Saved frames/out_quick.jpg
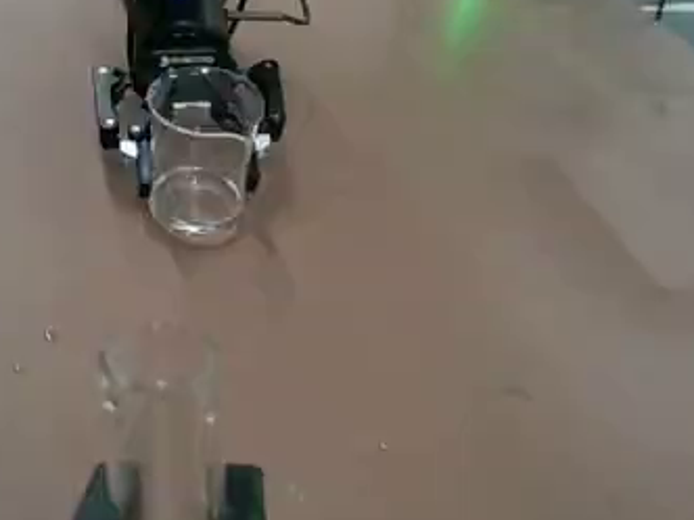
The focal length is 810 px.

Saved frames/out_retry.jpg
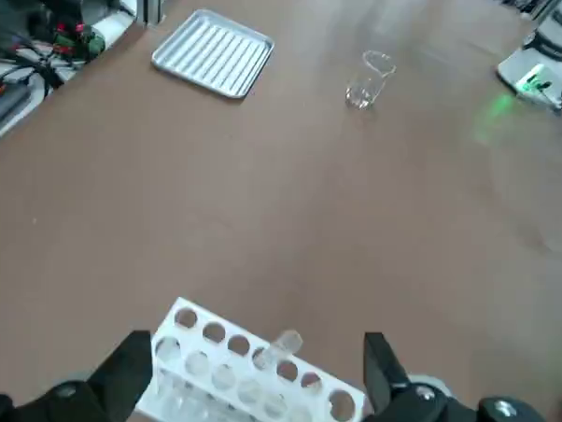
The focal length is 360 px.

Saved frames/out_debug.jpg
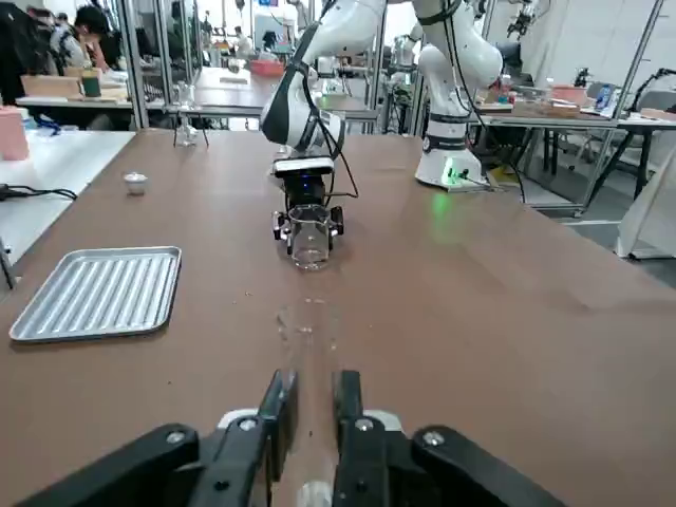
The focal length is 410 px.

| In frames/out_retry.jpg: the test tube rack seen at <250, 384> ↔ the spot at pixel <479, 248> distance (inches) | 21 |
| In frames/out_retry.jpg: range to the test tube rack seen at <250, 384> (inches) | 14 |
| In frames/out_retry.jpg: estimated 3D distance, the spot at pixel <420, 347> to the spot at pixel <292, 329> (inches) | 8 |
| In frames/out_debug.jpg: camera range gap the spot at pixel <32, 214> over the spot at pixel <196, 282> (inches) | 8 |
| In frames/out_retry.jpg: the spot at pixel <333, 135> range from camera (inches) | 30 |
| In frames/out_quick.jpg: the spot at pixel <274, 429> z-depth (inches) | 19 |
